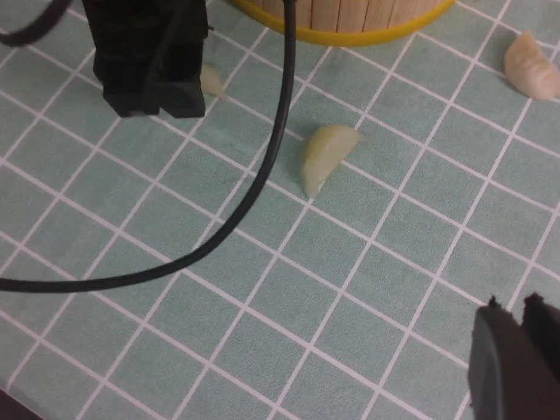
Q: If the arm must stay on the far side of the pale dumpling seen at [534, 73] from the greenish dumpling seen at [325, 158], which side of the pale dumpling seen at [534, 73] should it be on, left or right?
[A] right
[B] left
A: [A]
Q: If things can only be pushed rightward in the camera's view, which of the pale dumpling seen at [534, 73] or the greenish dumpling seen at [325, 158] should be pushed to widen the gap between them?
[A] the greenish dumpling
[B] the pale dumpling
A: [B]
